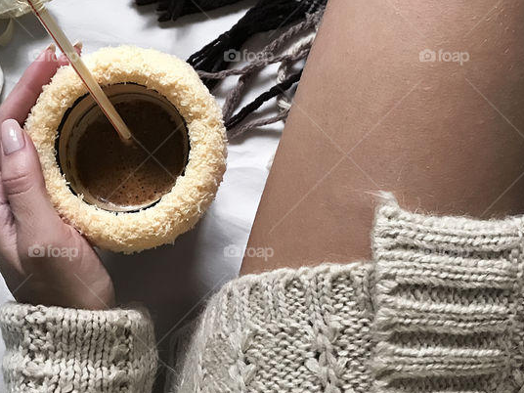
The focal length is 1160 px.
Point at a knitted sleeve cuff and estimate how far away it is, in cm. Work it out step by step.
Location: (75, 371)
Opposite edges: (5, 381), (155, 360)
Apparent span = sqrt((155 - 5)**2 + (381 - 360)**2) = 151 px
Actual span ~ 7.4 cm
Depth = focal length * actual span / apparent span = 1160 * 7.4 / 151 = 56.8 cm
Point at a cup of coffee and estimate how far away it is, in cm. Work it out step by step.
Location: (134, 167)
Opposite edges: (109, 48), (152, 245)
Apparent span = sqrt((152 - 109)**2 + (245 - 48)**2) = 202 px
Actual span ~ 10.5 cm
Depth = focal length * actual span / apparent span = 1160 * 10.5 / 202 = 60.3 cm
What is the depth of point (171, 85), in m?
0.597
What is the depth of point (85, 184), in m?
0.625
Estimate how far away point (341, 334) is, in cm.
51.2
